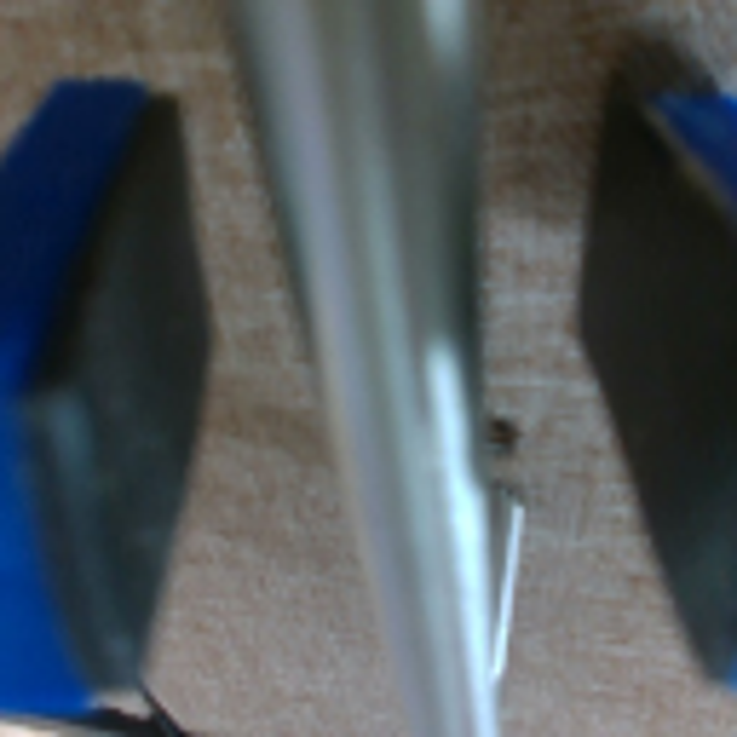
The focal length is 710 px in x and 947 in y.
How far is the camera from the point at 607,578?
11.8 cm

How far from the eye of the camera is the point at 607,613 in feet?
0.41

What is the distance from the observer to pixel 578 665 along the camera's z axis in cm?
13.8

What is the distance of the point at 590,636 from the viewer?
13.0 cm

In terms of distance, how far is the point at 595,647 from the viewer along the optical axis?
133mm

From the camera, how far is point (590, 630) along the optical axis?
5.09 inches

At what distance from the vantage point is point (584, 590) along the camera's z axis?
122 mm

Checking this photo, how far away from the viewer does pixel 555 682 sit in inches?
5.65
